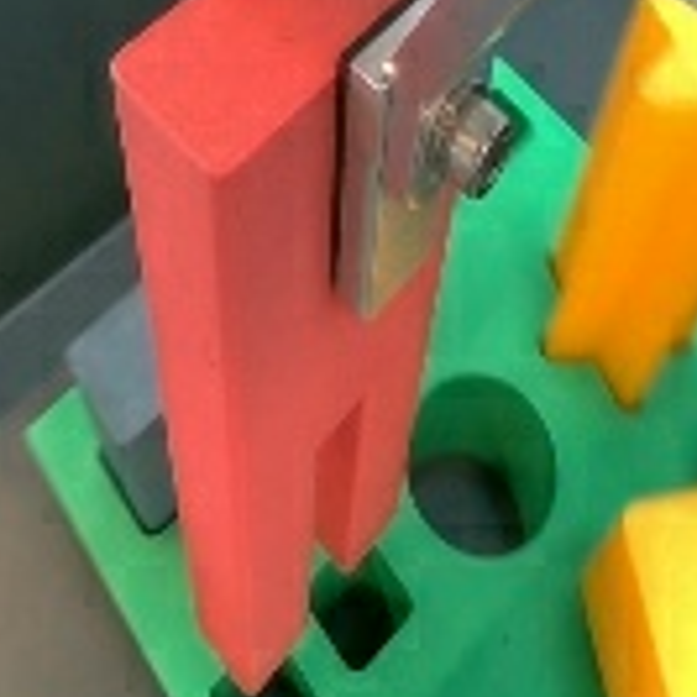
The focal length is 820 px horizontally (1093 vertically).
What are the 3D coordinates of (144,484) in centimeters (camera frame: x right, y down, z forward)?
(-6.3, 3.1, 24.7)

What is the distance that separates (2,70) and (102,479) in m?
0.13

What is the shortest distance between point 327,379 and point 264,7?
0.06 meters

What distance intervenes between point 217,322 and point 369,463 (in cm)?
9.3

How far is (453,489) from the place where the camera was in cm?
33.1

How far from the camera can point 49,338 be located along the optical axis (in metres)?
0.35

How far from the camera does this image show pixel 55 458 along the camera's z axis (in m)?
0.28

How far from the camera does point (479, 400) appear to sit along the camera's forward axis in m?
0.31

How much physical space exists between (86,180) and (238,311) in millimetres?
255

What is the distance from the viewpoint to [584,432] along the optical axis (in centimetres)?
29.3

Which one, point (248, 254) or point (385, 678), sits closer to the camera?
point (248, 254)

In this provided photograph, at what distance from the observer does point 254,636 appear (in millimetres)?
213

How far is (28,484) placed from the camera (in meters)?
0.32

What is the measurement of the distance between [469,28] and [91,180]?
279 mm

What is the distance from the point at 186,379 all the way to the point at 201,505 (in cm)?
3.7

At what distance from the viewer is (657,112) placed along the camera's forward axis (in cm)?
22.2

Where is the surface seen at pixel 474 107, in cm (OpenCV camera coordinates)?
(1.8, -2.6, 12.1)

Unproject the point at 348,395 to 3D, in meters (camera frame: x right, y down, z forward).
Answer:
(0.000, 0.008, 0.182)

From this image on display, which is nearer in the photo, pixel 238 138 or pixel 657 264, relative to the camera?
pixel 238 138

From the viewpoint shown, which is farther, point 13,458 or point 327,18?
point 13,458

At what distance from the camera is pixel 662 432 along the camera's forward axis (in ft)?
0.97

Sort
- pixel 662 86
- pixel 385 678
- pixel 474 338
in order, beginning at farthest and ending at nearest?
pixel 474 338, pixel 385 678, pixel 662 86

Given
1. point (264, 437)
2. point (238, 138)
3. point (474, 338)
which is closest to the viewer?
point (238, 138)
